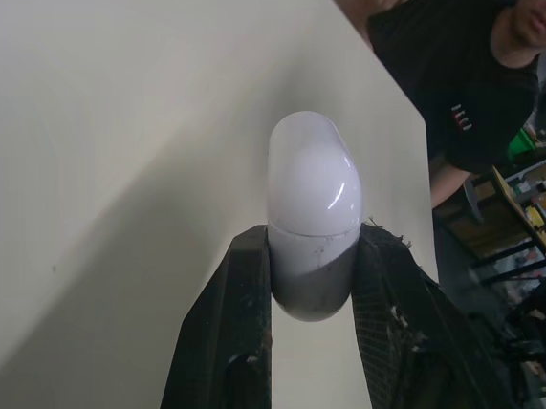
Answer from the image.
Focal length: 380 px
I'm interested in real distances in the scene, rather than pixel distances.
[INFO] Euclidean pixel (303, 300)–pixel (392, 365): 23 mm
[INFO] pixel (34, 347) distance from lens: 94 mm
[INFO] camera depth of pixel (408, 107): 562 mm
[INFO] straight-line distance pixel (291, 247) to pixel (34, 347): 71 mm
